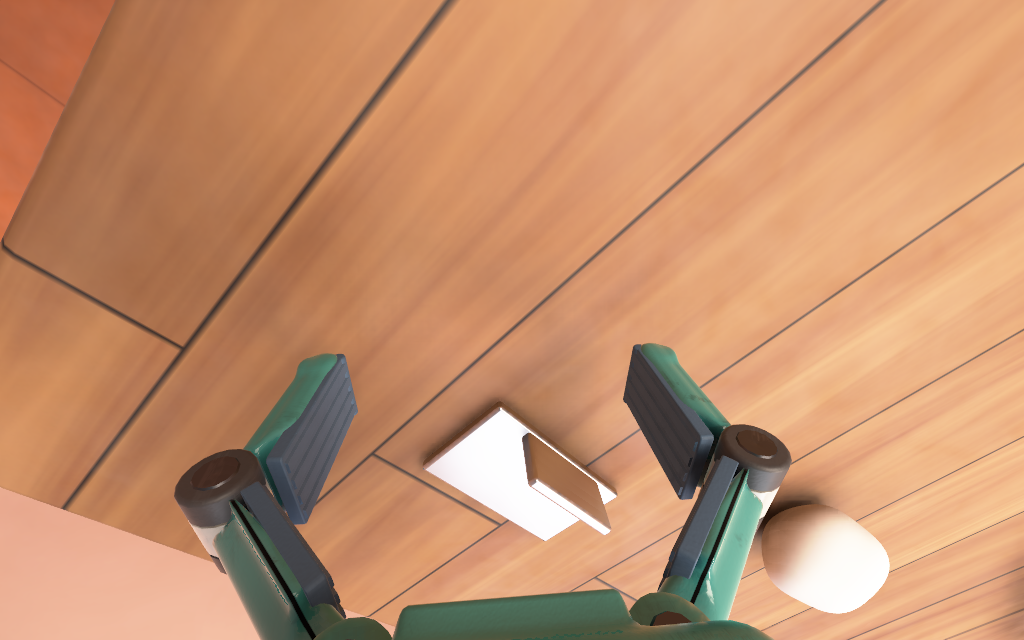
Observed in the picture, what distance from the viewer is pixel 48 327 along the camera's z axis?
0.475ft

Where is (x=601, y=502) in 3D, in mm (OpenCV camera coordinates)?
(44, 90, 189)

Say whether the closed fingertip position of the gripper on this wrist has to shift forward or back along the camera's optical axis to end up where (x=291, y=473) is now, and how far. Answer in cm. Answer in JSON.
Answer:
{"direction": "back", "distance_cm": 4.4}

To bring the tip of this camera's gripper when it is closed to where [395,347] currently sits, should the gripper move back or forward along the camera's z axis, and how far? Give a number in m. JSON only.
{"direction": "forward", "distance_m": 0.026}

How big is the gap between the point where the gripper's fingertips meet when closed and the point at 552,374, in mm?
47

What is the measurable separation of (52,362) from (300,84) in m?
0.15

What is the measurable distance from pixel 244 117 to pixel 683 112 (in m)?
0.14

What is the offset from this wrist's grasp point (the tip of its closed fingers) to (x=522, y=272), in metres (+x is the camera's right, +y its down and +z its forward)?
(0.011, -0.038, 0.014)

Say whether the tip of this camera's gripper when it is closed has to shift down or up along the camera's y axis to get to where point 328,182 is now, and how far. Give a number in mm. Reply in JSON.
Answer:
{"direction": "up", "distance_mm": 66}

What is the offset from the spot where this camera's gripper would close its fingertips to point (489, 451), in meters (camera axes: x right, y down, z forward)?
(-0.004, 0.044, 0.051)

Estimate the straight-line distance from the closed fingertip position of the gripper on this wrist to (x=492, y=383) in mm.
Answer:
40

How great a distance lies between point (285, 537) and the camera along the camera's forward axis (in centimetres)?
7.1

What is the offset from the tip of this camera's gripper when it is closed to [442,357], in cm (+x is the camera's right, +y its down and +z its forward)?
(-2.4, -0.4, 3.0)

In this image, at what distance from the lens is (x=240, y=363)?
6.25 inches

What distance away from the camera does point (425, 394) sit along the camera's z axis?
0.571 ft

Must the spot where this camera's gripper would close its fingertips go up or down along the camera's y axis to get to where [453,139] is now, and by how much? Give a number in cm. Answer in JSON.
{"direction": "up", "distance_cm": 7.9}

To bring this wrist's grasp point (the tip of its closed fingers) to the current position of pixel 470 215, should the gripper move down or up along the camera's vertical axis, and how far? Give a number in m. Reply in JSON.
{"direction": "up", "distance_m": 0.057}

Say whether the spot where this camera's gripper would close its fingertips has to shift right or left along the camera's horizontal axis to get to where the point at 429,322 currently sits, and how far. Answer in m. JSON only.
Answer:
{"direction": "left", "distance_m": 0.027}

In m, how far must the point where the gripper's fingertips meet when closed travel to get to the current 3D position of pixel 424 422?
0.07

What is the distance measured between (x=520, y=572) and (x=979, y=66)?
31.5 cm
